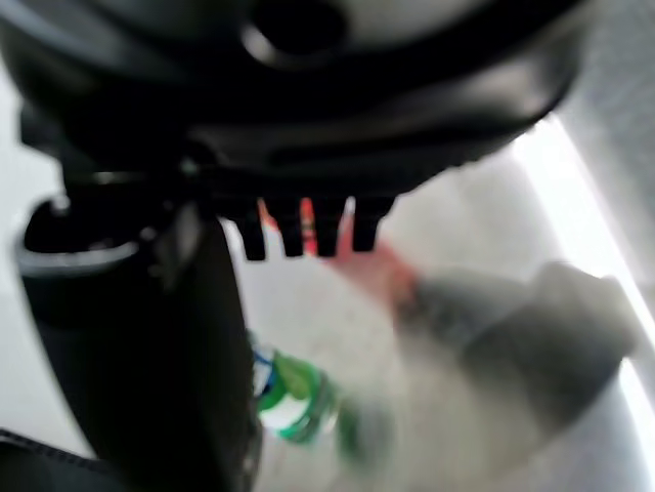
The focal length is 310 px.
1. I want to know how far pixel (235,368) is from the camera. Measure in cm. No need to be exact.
9
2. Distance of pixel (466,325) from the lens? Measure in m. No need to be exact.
0.20
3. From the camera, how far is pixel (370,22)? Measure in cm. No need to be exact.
4
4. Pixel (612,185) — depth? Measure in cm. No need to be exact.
18
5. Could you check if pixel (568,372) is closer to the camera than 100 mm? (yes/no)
no
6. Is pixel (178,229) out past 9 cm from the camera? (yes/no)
no
